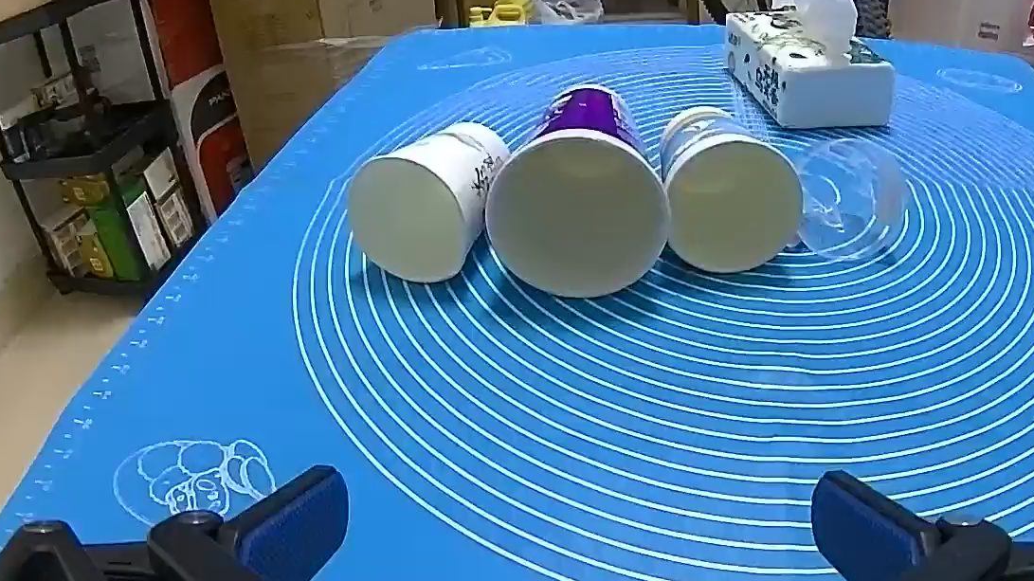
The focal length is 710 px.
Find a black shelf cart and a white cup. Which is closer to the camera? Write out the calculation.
Black shelf cart: at (81, 133), depth: about 90.8 cm
White cup: at (421, 207), depth: about 32.2 cm
Comparison: 32.2 < 90.8
Closer to the camera: white cup
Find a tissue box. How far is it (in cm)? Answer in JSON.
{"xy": [809, 65], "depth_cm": 44.0}
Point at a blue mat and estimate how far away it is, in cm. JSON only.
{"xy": [677, 407], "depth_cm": 27.5}
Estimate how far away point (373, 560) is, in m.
0.223
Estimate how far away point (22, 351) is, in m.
1.010
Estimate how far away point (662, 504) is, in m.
0.239
